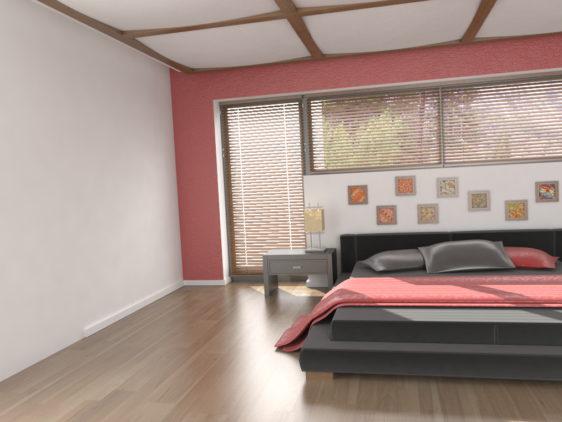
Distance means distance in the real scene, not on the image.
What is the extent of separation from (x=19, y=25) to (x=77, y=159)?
1.03 meters

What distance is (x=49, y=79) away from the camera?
361cm

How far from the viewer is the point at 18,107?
10.8 ft

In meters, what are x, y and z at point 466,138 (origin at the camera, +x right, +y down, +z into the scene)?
(1.93, -0.75, 5.11)

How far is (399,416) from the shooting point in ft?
7.75

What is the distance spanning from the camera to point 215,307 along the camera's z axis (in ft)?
15.2

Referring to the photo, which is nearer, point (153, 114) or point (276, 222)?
point (153, 114)

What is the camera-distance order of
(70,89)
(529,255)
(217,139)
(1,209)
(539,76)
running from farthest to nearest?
1. (217,139)
2. (539,76)
3. (529,255)
4. (70,89)
5. (1,209)

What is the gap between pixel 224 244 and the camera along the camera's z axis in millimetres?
5723

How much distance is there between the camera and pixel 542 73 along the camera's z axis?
193 inches

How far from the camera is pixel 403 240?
16.0ft

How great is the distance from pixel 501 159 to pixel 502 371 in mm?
3023

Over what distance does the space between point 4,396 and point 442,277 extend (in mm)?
3052

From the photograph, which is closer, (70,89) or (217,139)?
(70,89)

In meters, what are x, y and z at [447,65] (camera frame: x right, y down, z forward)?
(1.67, -1.46, 4.95)

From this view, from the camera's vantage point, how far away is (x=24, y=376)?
124 inches

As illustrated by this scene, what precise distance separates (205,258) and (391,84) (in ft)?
9.19

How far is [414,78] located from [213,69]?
6.81ft

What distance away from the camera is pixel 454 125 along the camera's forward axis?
5.13 meters

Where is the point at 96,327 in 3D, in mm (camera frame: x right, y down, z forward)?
(-1510, 958, 4031)

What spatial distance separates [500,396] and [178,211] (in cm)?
403

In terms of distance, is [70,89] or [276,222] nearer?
[70,89]

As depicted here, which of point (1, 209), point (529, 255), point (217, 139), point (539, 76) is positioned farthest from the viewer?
point (217, 139)
